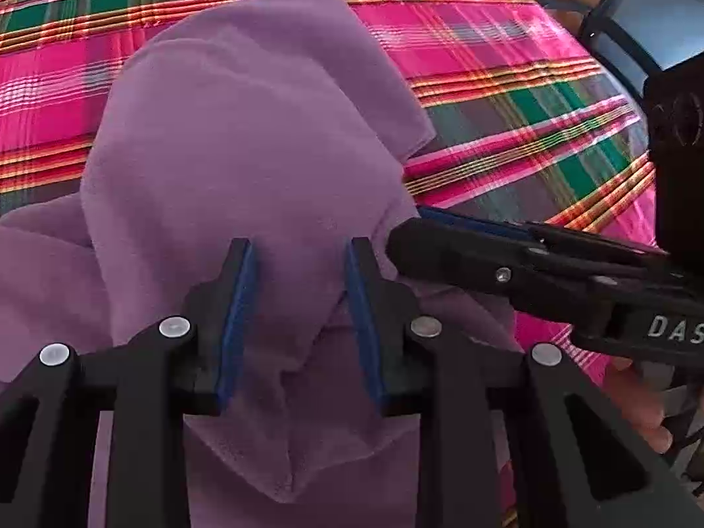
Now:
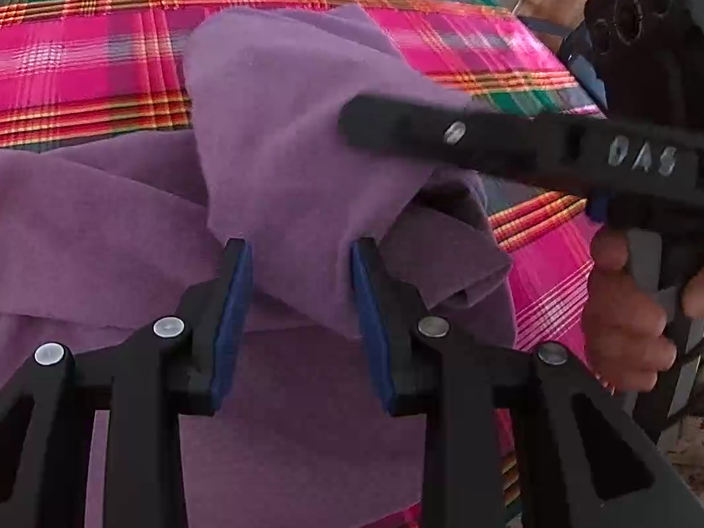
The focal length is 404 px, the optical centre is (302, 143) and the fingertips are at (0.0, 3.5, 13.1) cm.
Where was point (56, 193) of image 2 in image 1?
[20, 263]
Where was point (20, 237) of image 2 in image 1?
out of view
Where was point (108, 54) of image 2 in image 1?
[85, 85]
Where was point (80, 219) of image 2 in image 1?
[46, 288]
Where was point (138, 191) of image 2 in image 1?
[98, 260]
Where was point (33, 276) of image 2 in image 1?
[9, 342]
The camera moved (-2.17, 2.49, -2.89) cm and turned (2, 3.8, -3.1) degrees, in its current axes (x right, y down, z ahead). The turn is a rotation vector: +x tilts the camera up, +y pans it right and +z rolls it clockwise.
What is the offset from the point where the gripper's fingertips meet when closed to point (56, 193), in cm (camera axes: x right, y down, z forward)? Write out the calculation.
Match in image 1: (20, 263)
Lens distortion: too large to triangulate
Estimated depth ≈ 14.3 cm
Right of the camera ≈ -10.2 cm
Down from the camera ≈ 2.1 cm
Offset = (right, down, depth) - fingertips = (-10.2, 2.1, 14.3) - (0.0, 3.5, 13.1) = (-10.2, -1.4, 1.2) cm
Between the fingers? no
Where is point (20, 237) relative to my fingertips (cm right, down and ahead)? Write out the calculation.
Match in image 1: out of view, so can't triangulate
Estimated depth ≈ 13.4 cm
Right of the camera ≈ -11.7 cm
Down from the camera ≈ 3.9 cm
Offset = (right, down, depth) - fingertips = (-11.7, 3.9, 13.4) - (0.0, 3.5, 13.1) = (-11.7, 0.4, 0.3) cm
Between the fingers? no
